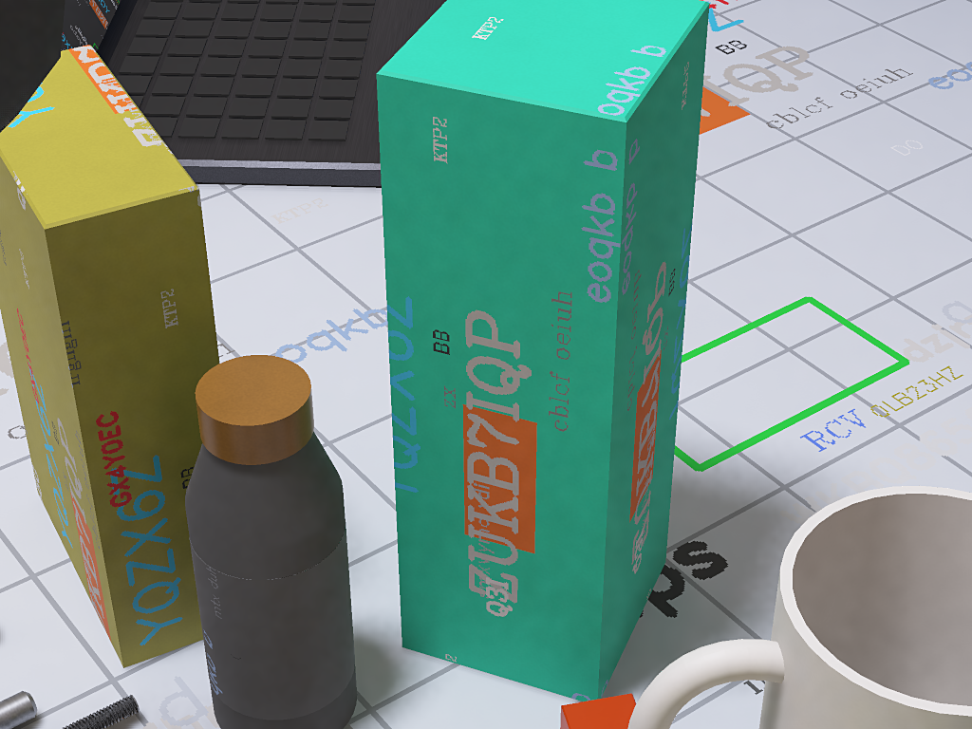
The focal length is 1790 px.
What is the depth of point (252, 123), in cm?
78.6
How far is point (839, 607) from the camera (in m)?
0.482
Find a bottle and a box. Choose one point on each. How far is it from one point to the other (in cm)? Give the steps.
Bottle: at (270, 551), depth ~ 47.1 cm
Box: at (108, 343), depth ~ 47.7 cm
Difference in the image plane ~ 7.0 cm
Depth difference = 47.7 - 47.1 = 0.6 cm
Distance = sqrt(difference in the image plane**2 + depth difference**2) = sqrt(7.0**2 + 0.6**2) = 7.0 cm
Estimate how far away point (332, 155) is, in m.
0.767
